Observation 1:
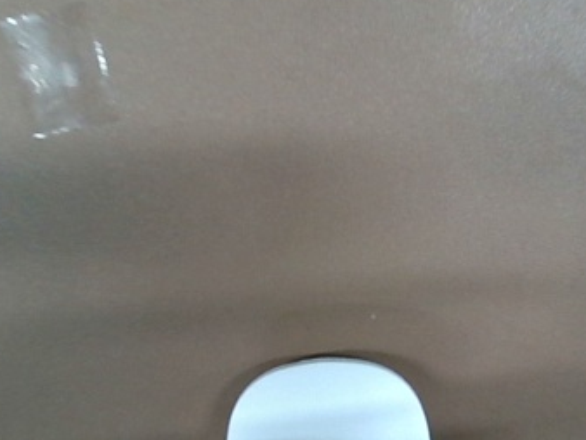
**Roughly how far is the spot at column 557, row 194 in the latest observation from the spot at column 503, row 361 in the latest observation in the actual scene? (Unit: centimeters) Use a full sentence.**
Measured point to point, the spot at column 557, row 194 in the latest observation and the spot at column 503, row 361 in the latest observation are 5.0 cm apart.

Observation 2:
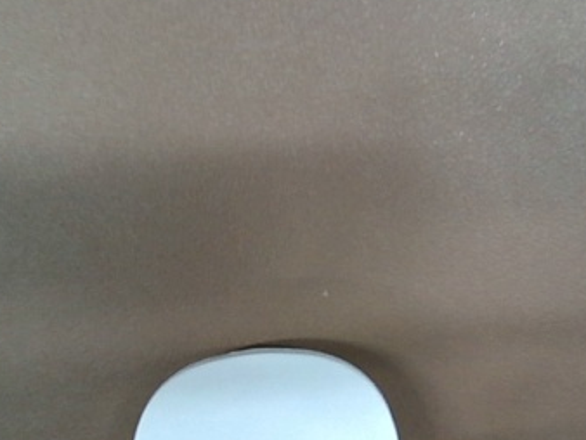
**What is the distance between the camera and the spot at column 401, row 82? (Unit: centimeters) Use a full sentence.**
The z-distance from the camera to the spot at column 401, row 82 is 13.8 cm.

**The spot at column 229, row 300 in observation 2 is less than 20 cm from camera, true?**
Yes

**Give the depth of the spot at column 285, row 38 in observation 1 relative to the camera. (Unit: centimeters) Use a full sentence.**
The depth of the spot at column 285, row 38 in observation 1 is 17.7 cm.

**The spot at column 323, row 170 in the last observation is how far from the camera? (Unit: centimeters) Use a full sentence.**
Seen from the camera, the spot at column 323, row 170 in the last observation lies at a depth of 14.2 cm.

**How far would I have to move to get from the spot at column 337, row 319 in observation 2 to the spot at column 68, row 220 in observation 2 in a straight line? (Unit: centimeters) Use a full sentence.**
distance from the spot at column 337, row 319 in observation 2 to the spot at column 68, row 220 in observation 2 is roughly 6.1 cm

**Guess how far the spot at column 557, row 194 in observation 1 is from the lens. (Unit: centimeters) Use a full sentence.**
Looking through the camera, the spot at column 557, row 194 in observation 1 is about 18.0 cm away.

